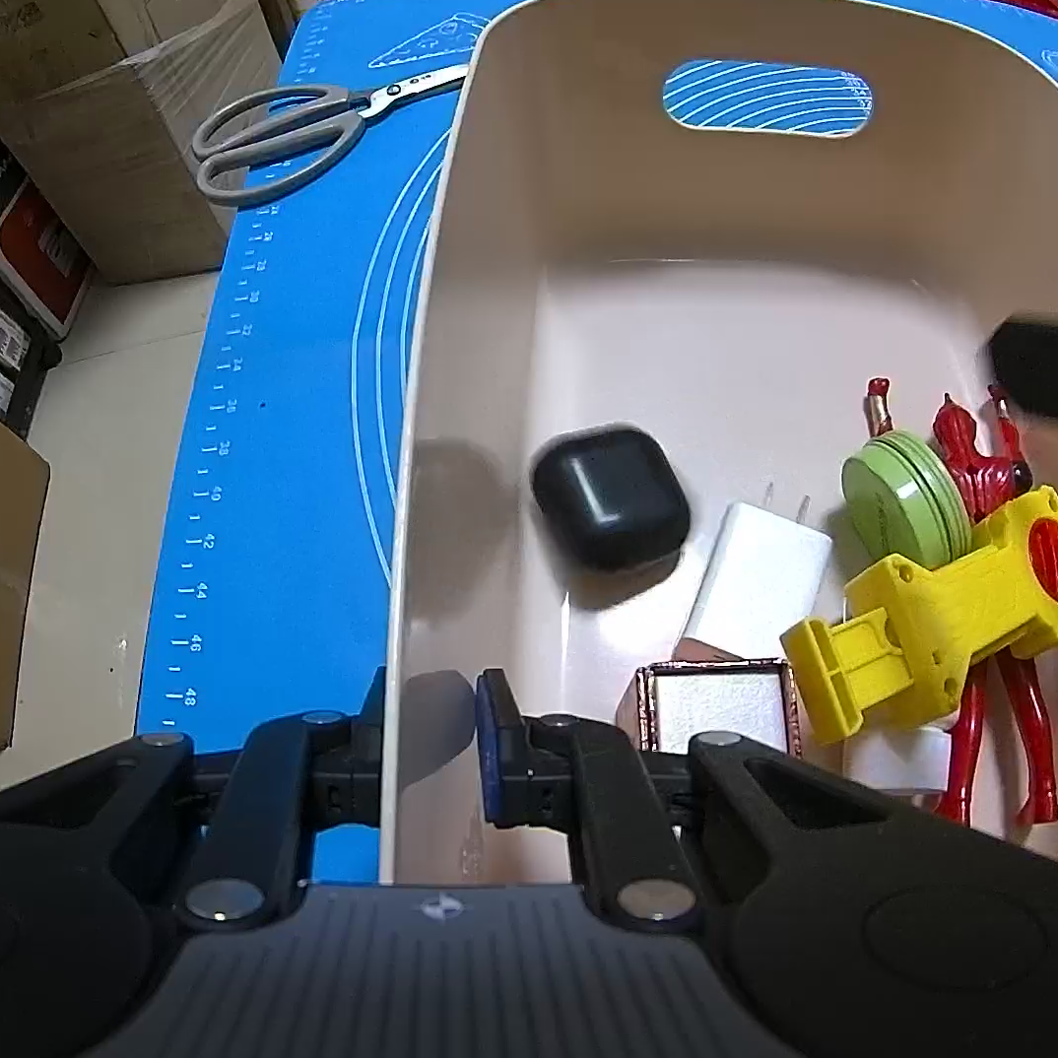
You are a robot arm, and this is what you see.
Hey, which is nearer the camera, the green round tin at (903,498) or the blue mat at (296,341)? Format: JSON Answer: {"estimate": "green round tin"}
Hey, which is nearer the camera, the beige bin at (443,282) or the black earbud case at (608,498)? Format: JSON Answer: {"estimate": "beige bin"}
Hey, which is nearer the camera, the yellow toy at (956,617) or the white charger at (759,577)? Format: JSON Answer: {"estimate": "yellow toy"}
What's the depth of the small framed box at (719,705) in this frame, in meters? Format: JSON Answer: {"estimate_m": 0.155}
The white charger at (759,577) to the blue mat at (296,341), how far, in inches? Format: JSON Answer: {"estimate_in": 7.9}
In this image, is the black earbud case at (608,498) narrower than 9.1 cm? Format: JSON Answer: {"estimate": true}
